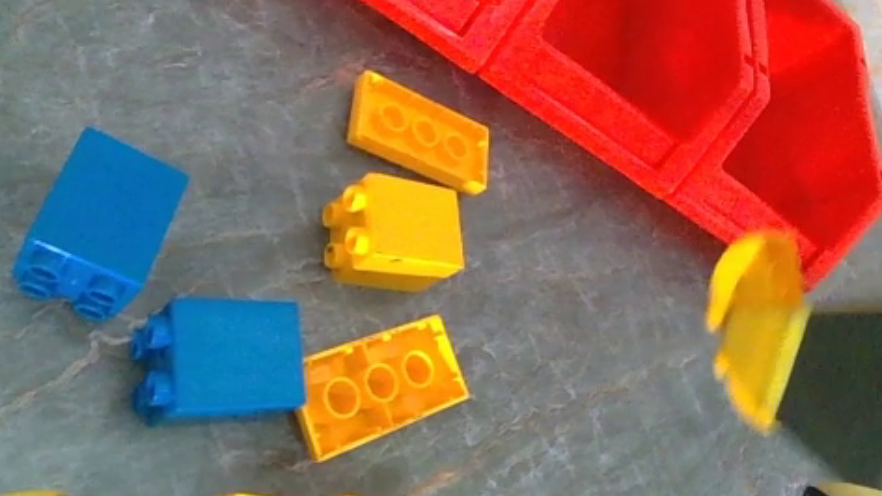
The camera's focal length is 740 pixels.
The side of the image the blue brick at (97,234) must move toward to reach the yellow lego at (396,228) is the right.
To reach the yellow brick at (379,383), the blue brick at (97,234) would have to move horizontally in the image, toward the right.
Toward the blue brick at (97,234), the yellow brick at (379,383) must move in the image in this vertical direction: up.
In image terms, the vertical direction the yellow brick at (379,383) must move to reach the yellow lego at (396,228) is up.
